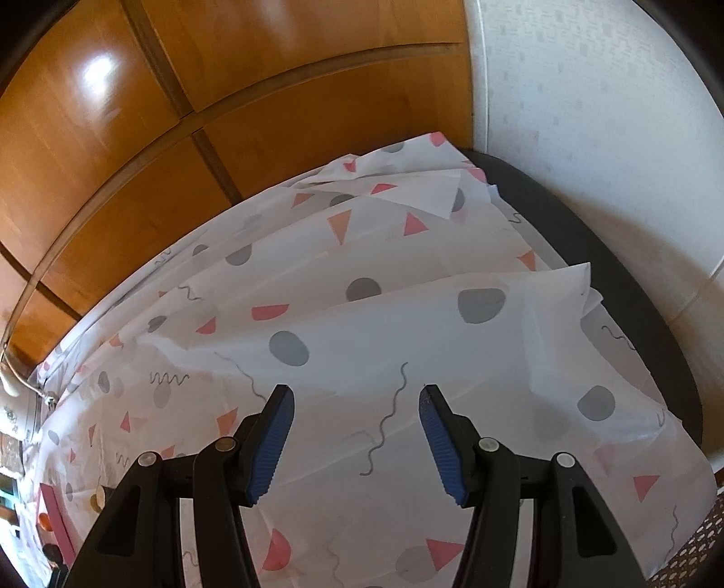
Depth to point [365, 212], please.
25.9 centimeters
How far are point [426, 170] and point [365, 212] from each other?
8.6 centimeters
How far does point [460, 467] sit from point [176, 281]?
36.6 centimeters
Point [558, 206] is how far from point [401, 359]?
28.1 centimeters
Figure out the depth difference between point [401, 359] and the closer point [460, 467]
11.8 centimeters
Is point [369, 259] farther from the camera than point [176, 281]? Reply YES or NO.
NO
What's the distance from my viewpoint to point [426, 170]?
26.2 centimeters
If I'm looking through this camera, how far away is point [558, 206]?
25.5 centimeters
